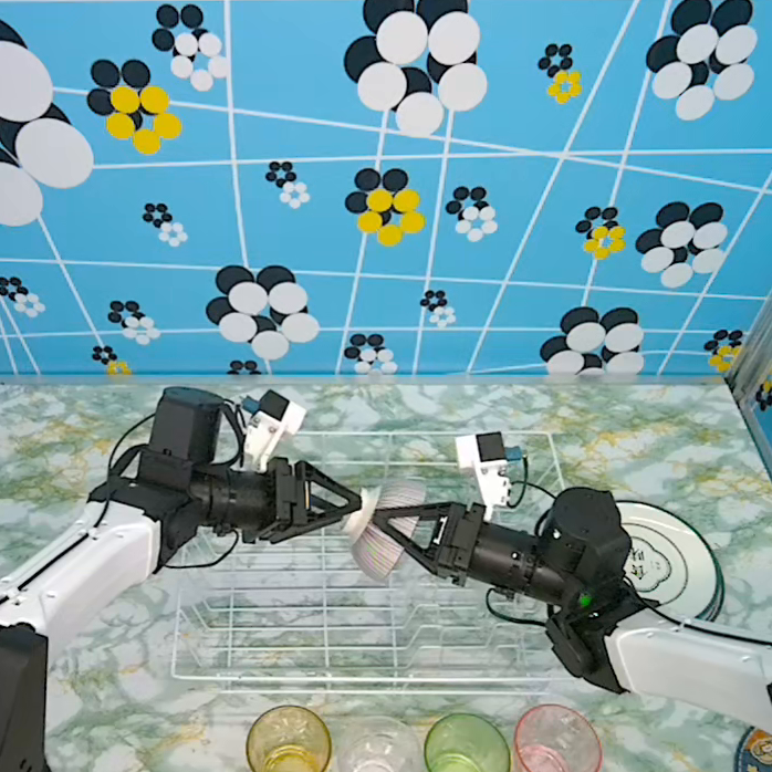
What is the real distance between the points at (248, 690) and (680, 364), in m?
0.821
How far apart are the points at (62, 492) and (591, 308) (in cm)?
78.7
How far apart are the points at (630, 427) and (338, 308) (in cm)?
45.3
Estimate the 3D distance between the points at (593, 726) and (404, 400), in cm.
51.7
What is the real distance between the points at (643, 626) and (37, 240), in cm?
86.6
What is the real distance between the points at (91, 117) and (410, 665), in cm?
73.1
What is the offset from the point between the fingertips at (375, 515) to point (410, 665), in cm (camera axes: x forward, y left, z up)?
10.7, -4.9, -17.5
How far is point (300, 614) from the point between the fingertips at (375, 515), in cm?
23.7
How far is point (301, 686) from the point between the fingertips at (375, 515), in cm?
24.9
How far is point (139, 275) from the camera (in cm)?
112.4
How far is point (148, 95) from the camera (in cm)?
93.3
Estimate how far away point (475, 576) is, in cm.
76.1
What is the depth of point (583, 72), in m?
0.920
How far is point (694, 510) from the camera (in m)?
1.074
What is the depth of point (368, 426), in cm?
117.7
